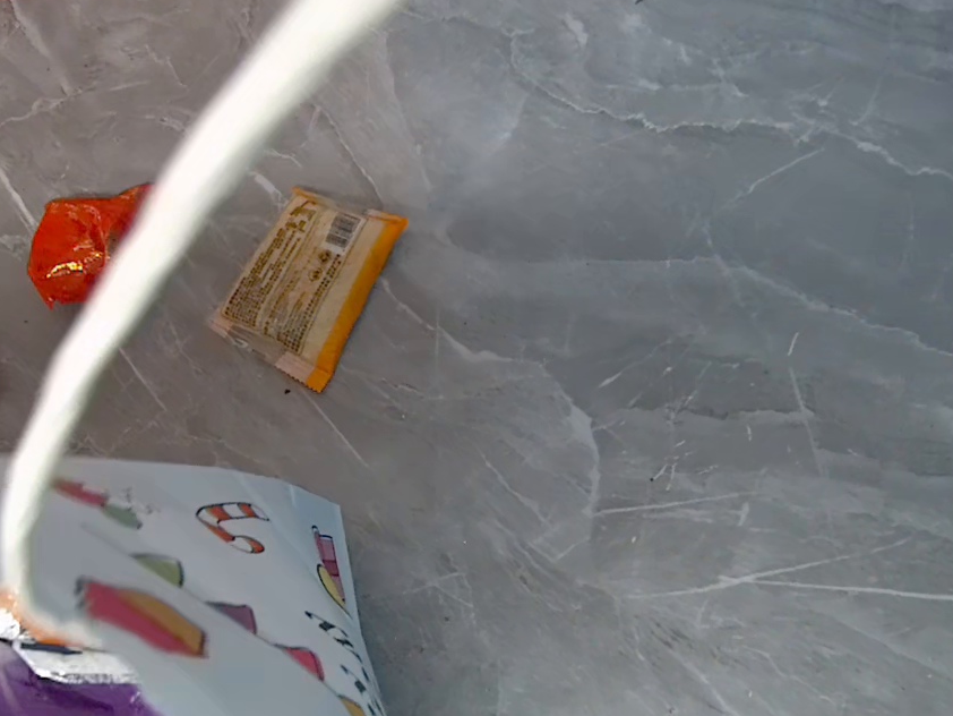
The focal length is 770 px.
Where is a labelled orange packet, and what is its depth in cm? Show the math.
Pixel: (299, 297)
Endpoints: (264, 358), (353, 209)
Apparent span = √((353 − 264)² + (358 − 209)²) = 174 px
True span ≈ 9.3 cm
Depth = focal length × true span / apparent span = 770 × 9.3 / 174 = 41.2 cm
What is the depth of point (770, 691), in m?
0.324
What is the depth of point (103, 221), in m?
0.447
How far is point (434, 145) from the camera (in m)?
0.450
